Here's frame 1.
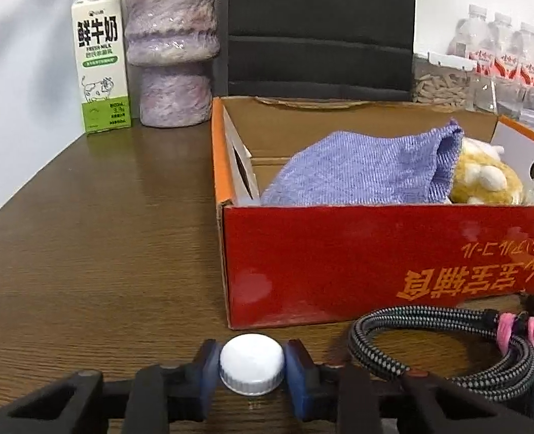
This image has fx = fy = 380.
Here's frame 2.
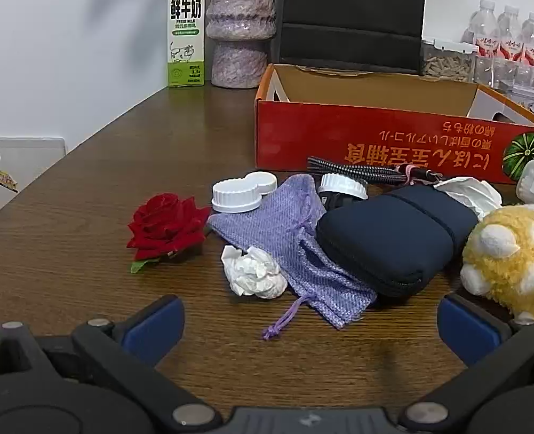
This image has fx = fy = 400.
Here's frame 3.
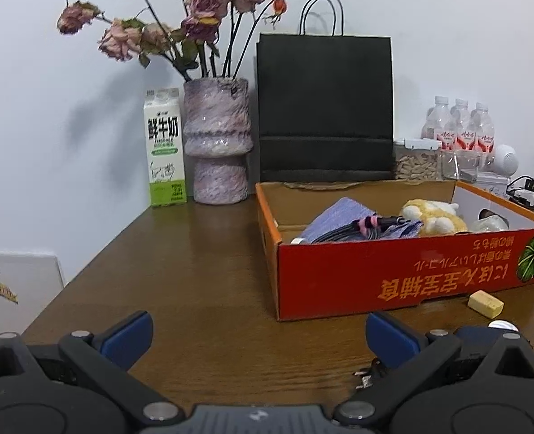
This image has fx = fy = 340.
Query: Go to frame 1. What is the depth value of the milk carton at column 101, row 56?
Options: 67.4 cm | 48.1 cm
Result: 48.1 cm
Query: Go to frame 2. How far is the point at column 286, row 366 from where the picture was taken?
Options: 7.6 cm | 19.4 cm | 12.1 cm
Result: 19.4 cm
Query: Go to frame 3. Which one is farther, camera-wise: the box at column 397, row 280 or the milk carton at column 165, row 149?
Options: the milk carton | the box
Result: the milk carton
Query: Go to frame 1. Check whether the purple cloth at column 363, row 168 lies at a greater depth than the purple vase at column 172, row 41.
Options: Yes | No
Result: No
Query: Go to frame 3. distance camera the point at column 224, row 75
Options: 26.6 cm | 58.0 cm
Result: 58.0 cm
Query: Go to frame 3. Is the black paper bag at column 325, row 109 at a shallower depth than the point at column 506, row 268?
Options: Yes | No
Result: No
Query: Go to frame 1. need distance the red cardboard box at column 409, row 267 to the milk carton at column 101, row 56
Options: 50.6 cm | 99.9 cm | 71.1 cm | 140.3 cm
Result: 50.6 cm
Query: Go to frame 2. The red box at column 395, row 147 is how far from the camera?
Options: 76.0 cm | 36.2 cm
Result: 36.2 cm
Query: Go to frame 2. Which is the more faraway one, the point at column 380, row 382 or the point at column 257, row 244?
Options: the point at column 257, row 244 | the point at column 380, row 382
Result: the point at column 257, row 244
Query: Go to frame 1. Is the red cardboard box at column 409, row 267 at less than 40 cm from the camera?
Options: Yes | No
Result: Yes
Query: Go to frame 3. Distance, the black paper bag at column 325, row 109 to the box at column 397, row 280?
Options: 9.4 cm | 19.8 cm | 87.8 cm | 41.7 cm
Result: 41.7 cm
